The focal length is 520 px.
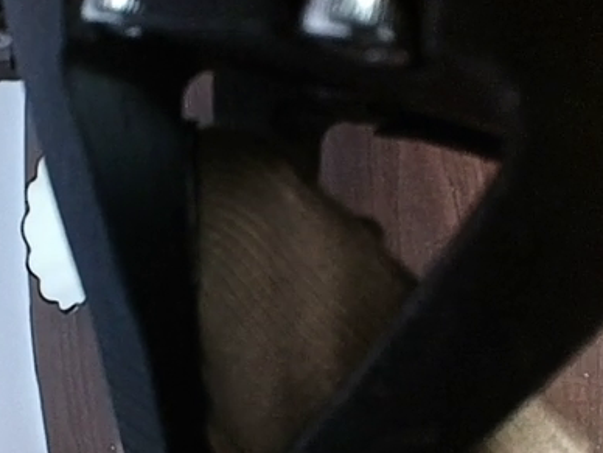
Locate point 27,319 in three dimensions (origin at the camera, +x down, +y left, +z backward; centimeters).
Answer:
(9.9, 30.1, -51.4)

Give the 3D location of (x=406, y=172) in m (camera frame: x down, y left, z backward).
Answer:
(-0.029, -0.056, -0.277)

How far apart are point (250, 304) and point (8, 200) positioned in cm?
56.1

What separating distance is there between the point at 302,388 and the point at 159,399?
0.051 ft

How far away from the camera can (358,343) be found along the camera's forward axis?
53mm

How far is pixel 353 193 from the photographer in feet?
0.96

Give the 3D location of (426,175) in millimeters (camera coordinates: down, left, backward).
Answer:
(-27, -66, -271)

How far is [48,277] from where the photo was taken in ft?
1.34

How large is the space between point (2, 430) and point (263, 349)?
55.7 cm

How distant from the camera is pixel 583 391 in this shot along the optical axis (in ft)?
0.72

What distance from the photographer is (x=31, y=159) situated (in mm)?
514

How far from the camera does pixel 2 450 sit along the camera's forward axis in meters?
0.46

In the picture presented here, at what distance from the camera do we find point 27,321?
1.684 ft

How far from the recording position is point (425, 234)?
0.27 m

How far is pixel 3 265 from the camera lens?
1.644 feet
